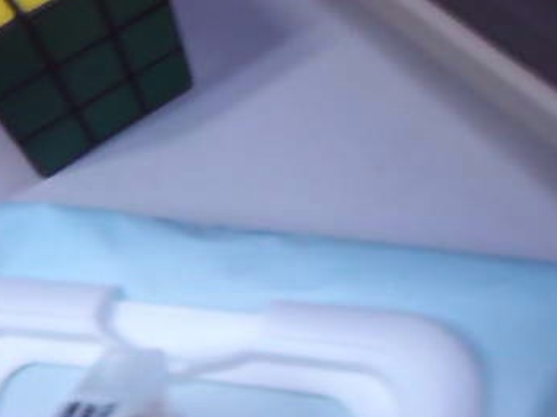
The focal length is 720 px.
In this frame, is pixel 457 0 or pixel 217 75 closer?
pixel 457 0

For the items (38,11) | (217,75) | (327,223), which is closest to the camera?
(38,11)

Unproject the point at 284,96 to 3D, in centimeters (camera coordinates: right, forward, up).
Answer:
(0.2, 23.4, 3.6)

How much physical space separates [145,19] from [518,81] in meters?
0.10

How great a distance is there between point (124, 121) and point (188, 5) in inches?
2.08

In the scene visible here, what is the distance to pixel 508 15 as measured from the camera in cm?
20.2

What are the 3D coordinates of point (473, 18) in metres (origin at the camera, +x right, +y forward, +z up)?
(0.054, 0.206, 0.053)

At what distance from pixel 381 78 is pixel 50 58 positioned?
0.10m

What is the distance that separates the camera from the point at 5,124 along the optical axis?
204 mm

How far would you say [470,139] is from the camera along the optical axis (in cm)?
22.2

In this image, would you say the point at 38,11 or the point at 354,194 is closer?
the point at 38,11

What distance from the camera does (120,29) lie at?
207mm

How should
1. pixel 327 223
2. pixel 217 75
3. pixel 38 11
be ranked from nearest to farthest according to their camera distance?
pixel 38 11
pixel 327 223
pixel 217 75

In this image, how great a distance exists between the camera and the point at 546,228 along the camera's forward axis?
8.09 inches

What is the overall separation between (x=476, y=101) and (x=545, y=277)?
0.09 metres

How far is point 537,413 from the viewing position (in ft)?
0.44

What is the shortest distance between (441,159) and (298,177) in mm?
43

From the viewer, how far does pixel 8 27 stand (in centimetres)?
18.4

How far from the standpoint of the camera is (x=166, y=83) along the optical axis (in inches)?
9.08

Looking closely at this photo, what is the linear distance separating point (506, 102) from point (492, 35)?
0.02 metres

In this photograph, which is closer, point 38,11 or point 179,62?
point 38,11

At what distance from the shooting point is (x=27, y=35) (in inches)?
7.43

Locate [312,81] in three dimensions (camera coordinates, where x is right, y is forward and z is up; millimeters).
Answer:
(11, 236, 41)
